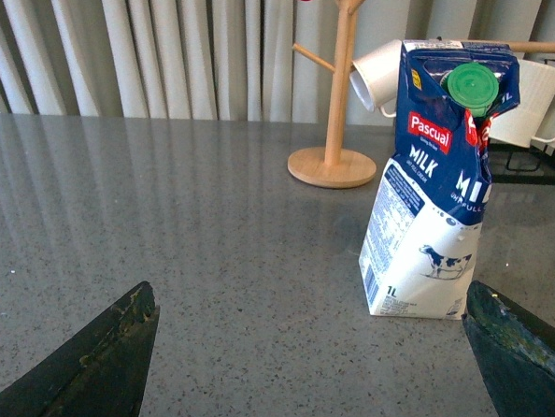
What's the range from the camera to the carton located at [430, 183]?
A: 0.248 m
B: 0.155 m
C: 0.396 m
A
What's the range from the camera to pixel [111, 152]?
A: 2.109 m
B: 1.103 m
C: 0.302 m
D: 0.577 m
D
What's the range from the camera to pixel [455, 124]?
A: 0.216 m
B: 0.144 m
A
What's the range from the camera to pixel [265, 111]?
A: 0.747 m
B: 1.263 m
A
